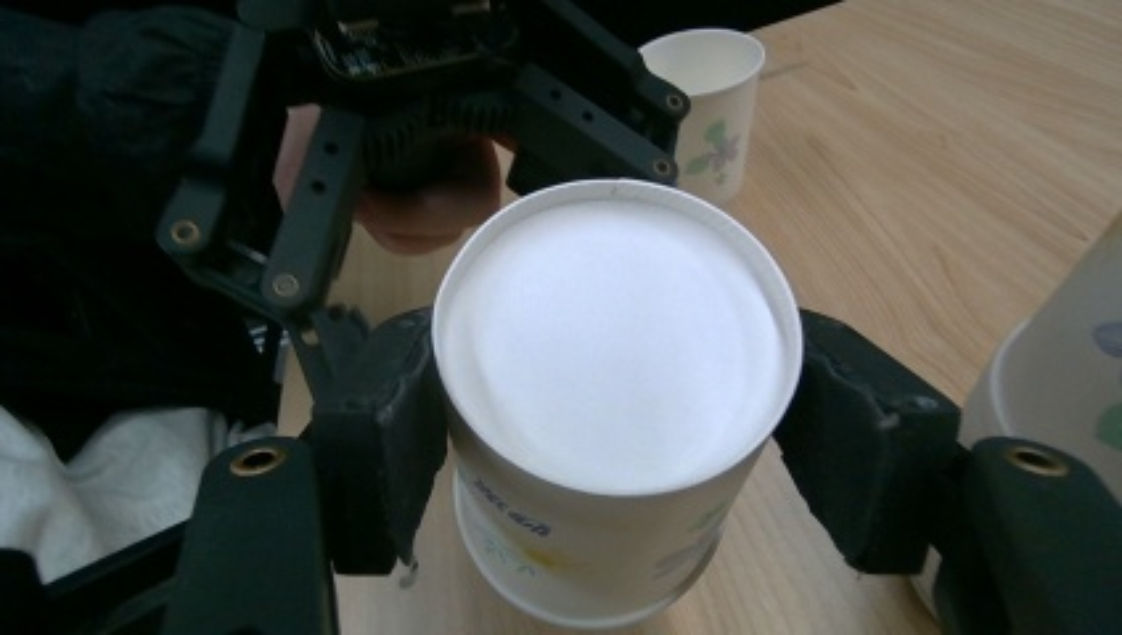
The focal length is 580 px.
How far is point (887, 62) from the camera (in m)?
0.402
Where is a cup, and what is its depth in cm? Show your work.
Location: (615, 345)
Endpoints: (431, 313), (747, 474)
Apparent size = √((747 - 431)² + (474 - 313)²) = 355 px
Actual size ≈ 5.0 cm
Distance = focal length · actual size / apparent size = 580 · 5.0 / 355 = 8.2 cm
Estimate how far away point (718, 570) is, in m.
0.209
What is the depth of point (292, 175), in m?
0.142
